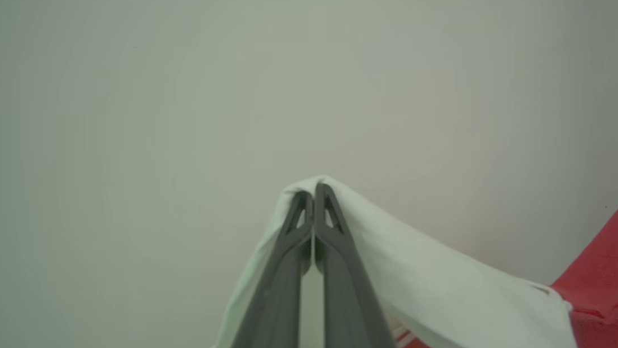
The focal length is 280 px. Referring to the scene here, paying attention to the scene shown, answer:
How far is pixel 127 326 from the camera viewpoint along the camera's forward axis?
0.776 feet

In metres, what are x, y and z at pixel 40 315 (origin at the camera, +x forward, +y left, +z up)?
(0.214, 0.232, -0.122)

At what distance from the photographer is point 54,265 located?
22.9 cm

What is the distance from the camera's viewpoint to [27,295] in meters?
0.214

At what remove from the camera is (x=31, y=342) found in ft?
0.692

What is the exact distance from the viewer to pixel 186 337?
0.256 metres

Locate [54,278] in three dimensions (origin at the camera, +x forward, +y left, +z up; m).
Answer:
(0.224, 0.224, -0.092)

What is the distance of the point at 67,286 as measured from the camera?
22.5 cm

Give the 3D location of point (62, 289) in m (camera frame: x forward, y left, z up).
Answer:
(0.223, 0.217, -0.101)

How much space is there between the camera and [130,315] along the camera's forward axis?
23.8 centimetres

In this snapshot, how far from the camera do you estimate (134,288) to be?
0.796 feet

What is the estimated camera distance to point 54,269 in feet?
0.747
